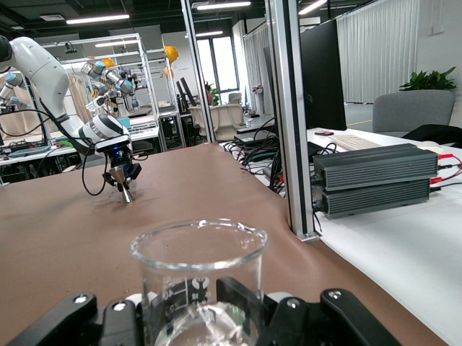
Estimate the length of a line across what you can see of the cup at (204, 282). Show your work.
Physical size ≈ 4.4 cm
Edges: (143, 282), (260, 282)
Apparent size = 260 − 143 = 117 px
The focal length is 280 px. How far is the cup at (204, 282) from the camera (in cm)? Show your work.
Distance = focal length × physical size ÷ apparent size = 280 × 4.4 ÷ 117 = 10.5 cm
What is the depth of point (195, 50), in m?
1.502
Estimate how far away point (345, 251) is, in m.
0.517
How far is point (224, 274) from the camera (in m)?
0.098
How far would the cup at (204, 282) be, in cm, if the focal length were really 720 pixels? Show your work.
Distance = focal length × physical size ÷ apparent size = 720 × 4.4 ÷ 117 = 27.1 cm
